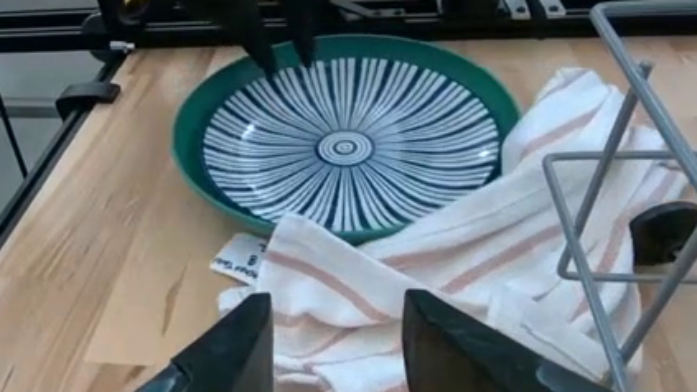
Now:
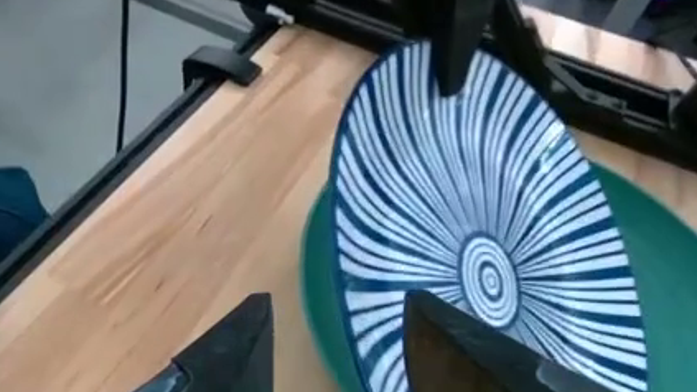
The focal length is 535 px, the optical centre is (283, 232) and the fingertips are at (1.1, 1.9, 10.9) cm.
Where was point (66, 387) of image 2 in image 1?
[35, 338]
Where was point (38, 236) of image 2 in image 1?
out of view
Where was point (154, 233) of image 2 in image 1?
[70, 218]
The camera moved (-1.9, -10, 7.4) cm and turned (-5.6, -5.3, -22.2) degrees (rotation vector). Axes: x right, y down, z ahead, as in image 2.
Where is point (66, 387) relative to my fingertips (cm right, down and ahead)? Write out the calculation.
Match in image 1: (35, 338)
Lens distortion: small
With the camera's turn undone = (35, 338) rotated by (5.6, 5.3, 22.2) degrees = (82, 195)
Disparity in y = 195 - 387 = -192 px
Pixels from centre = 195 - 232 = -37 px
Depth = (focal length × move down - pixels from centre × move ahead) / disparity = (535 × (-10) - (-37) × 7.4) / (-192) = (-5350 - (-273.8)) / (-192) = -5076.2 / (-192) = 26.4 cm
Right of the camera = (x - centre x) × depth / focal length = (66 - 283) × 26.4 / 535 = -10.7 cm
Down from the camera = (y - centre y) × depth / focal length = (387 - 232) × 26.4 / 535 = 7.6 cm
From the fingertips = (right, down, depth) - fingertips = (-10.7, 7.6, 26.4) - (1.1, 1.9, 10.9) = (-11.8, 5.7, 15.5) cm
Between the fingers? no
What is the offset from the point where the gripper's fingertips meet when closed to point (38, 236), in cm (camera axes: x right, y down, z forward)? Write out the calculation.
Match in image 1: out of view, so can't triangulate
Estimated depth ≈ 31.7 cm
Right of the camera = (x - centre x) × depth / focal length = (38 - 283) × 31.7 / 535 = -14.5 cm
Down from the camera = (y - centre y) × depth / focal length = (236 - 232) × 31.7 / 535 = 0.2 cm
From the fingertips = (right, down, depth) - fingertips = (-14.5, 0.2, 31.7) - (1.1, 1.9, 10.9) = (-15.6, -1.7, 20.8) cm
Between the fingers? no
